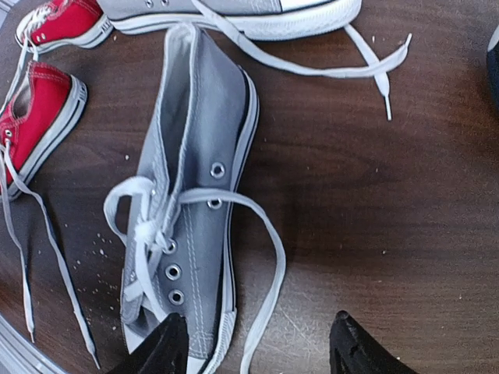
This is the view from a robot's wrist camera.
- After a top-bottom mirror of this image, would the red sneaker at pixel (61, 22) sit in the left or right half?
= left
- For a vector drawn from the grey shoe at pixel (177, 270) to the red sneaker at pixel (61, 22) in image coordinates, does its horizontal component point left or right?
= left
